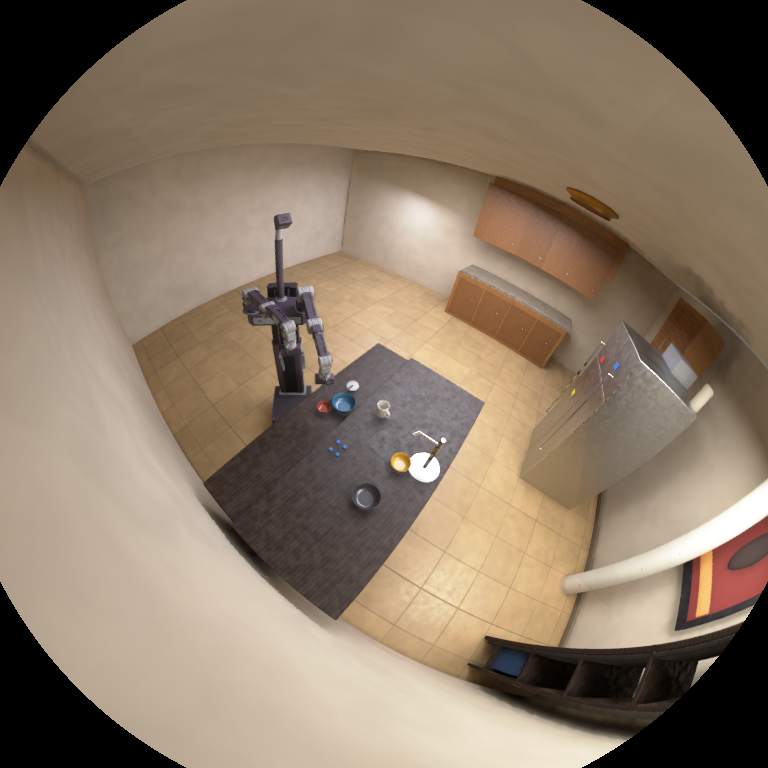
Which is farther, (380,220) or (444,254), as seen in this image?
(380,220)

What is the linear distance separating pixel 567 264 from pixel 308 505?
4.235 m

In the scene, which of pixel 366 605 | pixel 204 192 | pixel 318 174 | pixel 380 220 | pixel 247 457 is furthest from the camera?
pixel 380 220

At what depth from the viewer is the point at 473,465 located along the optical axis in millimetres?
2590

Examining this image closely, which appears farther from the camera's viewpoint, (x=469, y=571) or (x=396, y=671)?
(x=469, y=571)

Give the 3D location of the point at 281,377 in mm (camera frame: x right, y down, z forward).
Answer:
(-969, -61, 2331)

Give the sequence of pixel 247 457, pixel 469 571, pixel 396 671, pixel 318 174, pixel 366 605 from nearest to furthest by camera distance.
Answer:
pixel 396 671 < pixel 247 457 < pixel 366 605 < pixel 469 571 < pixel 318 174

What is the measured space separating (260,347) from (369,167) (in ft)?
14.632

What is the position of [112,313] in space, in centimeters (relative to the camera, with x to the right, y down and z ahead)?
(-320.2, -83.1, 177.8)

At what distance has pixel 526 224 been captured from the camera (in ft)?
9.561

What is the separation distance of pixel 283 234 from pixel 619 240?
19.104 ft

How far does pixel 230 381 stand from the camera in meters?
2.775

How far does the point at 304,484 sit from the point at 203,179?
4404 mm

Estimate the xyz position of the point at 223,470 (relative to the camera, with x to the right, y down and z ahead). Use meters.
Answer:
(-0.961, 0.518, 1.295)

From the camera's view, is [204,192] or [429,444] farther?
[204,192]

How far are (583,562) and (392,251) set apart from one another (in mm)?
6349

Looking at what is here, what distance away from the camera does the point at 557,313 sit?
3.715 meters

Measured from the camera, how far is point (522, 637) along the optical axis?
132.3 cm

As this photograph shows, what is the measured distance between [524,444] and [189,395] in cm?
415.4

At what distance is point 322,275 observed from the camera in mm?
4916

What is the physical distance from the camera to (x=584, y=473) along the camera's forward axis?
1955 mm

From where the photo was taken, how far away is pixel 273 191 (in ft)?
11.569

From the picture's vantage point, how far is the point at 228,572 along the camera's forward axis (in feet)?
2.130
